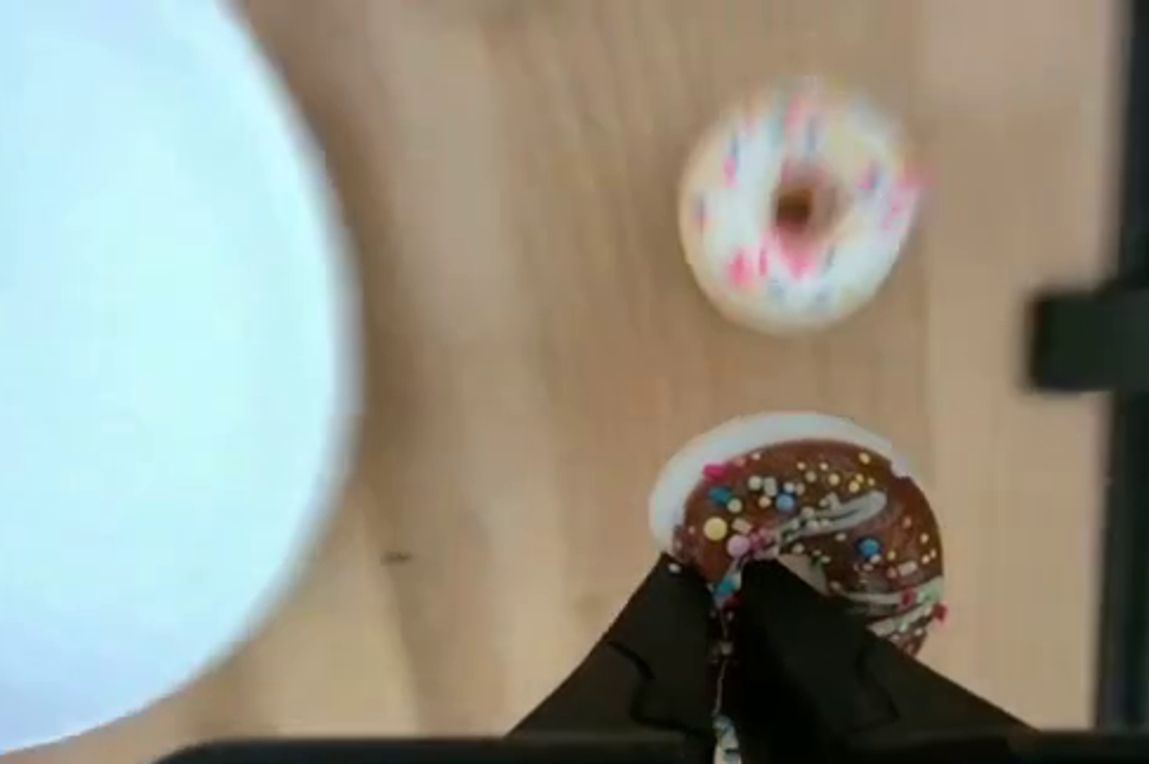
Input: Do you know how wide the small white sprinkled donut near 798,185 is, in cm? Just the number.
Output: 5.2
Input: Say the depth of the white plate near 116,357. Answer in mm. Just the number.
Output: 163
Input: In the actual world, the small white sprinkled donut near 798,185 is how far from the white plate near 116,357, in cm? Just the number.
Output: 15.1
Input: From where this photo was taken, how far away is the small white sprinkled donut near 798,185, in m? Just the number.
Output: 0.165
